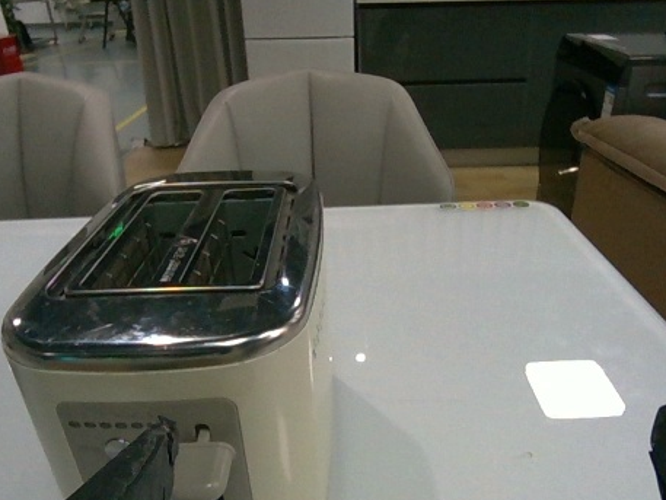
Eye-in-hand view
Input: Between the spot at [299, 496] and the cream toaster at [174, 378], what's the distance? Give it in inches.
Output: Around 4 inches.
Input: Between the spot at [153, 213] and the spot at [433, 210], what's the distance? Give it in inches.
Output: Around 21 inches.
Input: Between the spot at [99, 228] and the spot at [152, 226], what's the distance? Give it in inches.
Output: Around 2 inches.
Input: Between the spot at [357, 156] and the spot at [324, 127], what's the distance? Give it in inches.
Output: Around 3 inches.
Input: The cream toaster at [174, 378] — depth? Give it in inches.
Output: Around 10 inches.
